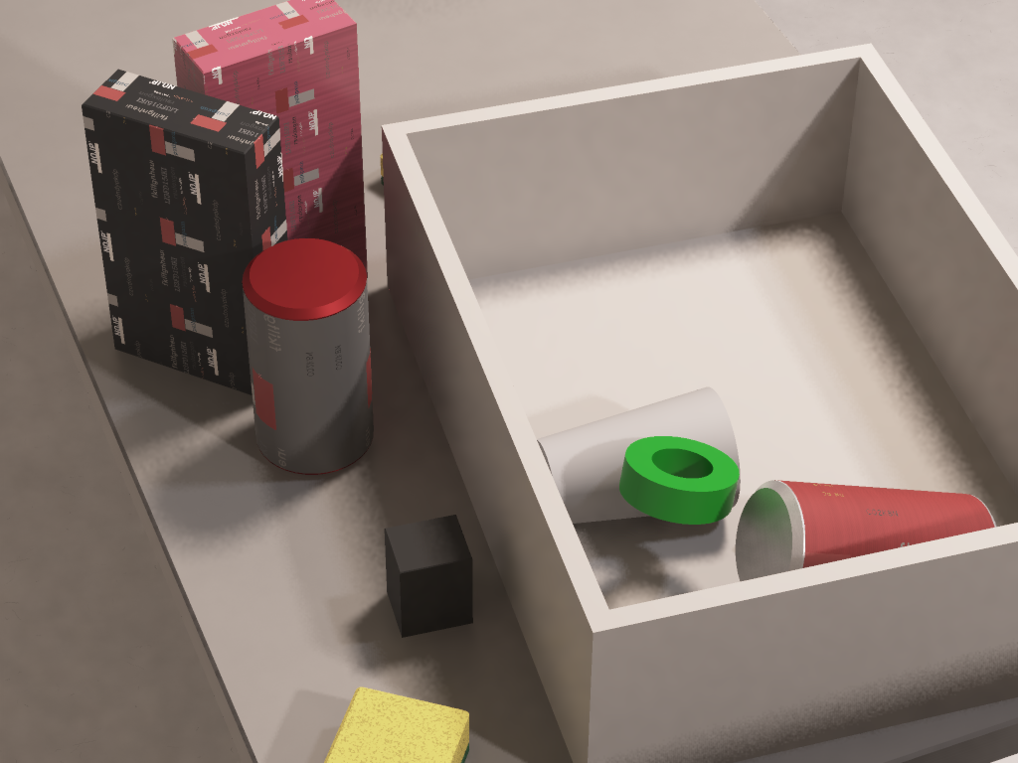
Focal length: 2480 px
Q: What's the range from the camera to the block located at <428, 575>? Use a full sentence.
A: The block located at <428, 575> has a depth from the camera of 1.26 meters.
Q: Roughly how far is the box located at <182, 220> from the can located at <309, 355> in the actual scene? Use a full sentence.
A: The box located at <182, 220> and the can located at <309, 355> are 0.11 meters apart.
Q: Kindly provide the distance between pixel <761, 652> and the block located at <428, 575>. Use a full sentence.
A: The actual distance between pixel <761, 652> and the block located at <428, 575> is close to 0.18 meters.
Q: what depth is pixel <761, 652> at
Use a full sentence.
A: From where the picture was taken, pixel <761, 652> is about 1.17 meters away.
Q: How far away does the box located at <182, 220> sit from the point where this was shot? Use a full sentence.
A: Relative to the camera, the box located at <182, 220> sits at a depth of 1.35 meters.
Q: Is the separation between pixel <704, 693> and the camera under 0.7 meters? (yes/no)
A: no
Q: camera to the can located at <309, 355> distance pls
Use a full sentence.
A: The depth of the can located at <309, 355> is 1.31 meters.
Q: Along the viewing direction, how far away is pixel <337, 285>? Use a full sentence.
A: The z-distance from the camera to pixel <337, 285> is 1.30 meters.
